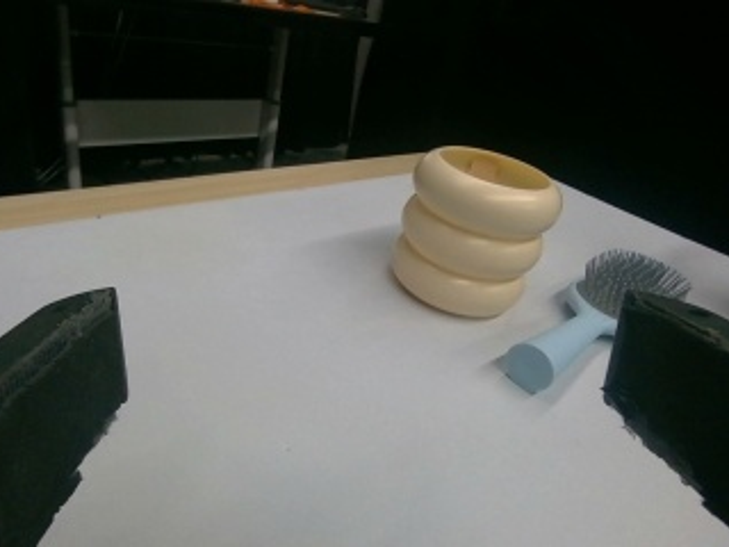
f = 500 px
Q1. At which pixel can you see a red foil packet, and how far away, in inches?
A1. not in this picture

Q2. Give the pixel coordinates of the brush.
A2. (591, 311)

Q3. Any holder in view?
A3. yes

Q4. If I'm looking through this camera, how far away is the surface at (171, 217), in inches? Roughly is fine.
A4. 15

